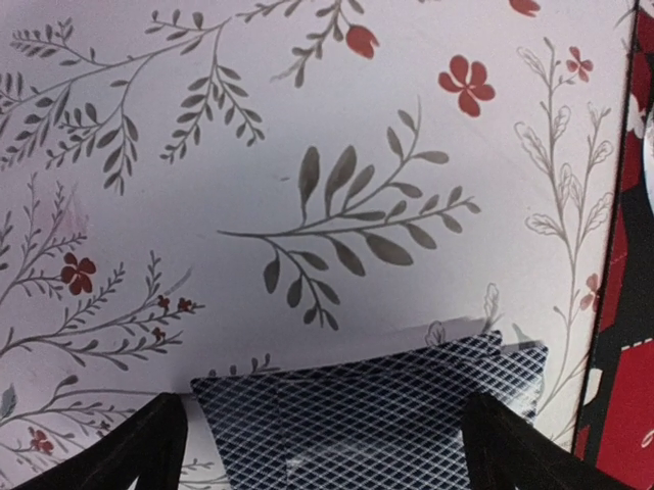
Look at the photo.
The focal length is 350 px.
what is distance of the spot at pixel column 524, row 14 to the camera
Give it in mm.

80 millimeters.

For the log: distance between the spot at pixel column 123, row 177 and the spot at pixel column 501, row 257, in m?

0.109 meters.

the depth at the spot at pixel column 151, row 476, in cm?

7.5 centimeters.

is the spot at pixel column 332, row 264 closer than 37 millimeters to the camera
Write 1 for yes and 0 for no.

0

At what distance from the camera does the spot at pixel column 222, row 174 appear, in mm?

86 millimeters.

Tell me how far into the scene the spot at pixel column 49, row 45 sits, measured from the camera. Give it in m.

0.080 meters.

